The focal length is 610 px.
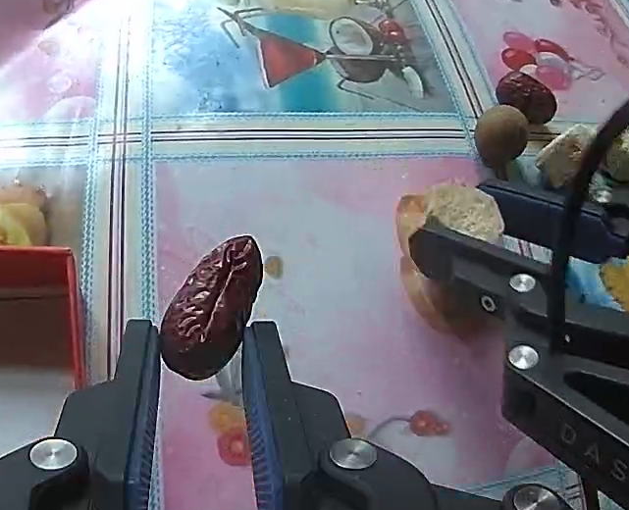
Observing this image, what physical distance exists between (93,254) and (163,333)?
8.5cm

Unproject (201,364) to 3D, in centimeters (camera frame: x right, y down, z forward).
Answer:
(-2.2, 2.2, 12.0)

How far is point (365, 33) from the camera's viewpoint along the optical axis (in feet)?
0.868

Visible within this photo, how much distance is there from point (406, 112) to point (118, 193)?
0.401 feet

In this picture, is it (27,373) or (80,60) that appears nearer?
(27,373)

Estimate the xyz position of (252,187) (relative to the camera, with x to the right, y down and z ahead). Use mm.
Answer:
(-22, -24, 215)

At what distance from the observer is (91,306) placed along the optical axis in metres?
0.182

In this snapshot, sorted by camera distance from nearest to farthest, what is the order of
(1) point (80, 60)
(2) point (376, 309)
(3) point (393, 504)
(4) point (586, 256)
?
1. (3) point (393, 504)
2. (4) point (586, 256)
3. (2) point (376, 309)
4. (1) point (80, 60)

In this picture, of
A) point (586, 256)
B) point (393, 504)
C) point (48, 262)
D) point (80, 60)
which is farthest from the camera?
point (80, 60)

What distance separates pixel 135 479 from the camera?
7.8 cm

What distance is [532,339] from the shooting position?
0.454 ft

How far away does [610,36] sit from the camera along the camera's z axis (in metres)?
0.311

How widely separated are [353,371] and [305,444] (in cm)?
10.4

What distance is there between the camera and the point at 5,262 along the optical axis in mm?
154

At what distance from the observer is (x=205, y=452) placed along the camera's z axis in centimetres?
16.9

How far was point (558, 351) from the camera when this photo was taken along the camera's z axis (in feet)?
0.435

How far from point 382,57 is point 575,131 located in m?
0.092

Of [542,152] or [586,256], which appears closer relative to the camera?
[586,256]

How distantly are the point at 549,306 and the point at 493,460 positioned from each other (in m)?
0.069

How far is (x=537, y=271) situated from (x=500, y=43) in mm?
168

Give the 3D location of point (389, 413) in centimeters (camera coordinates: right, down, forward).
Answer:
(2.5, 5.0, 18.6)

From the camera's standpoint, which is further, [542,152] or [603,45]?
[603,45]

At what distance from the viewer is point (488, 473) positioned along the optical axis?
18.2 centimetres
